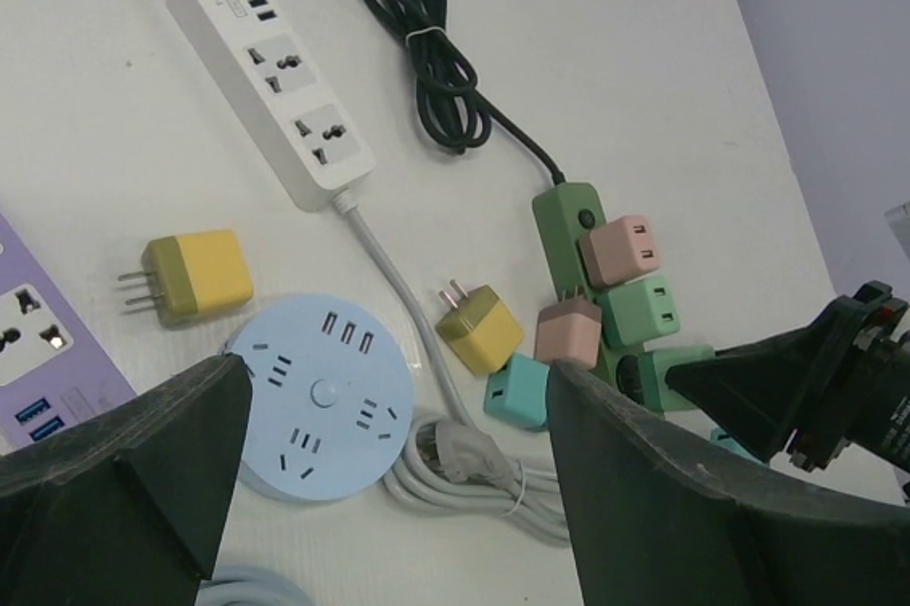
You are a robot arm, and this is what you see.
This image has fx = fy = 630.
Question: If a tape measure were stretched from the plug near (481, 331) to the green cube near (639, 309), which way would it unroll in the image, right or left?
Answer: right

Question: Swiping the plug toward the gripper: left or right, from the camera's view?
Answer: left

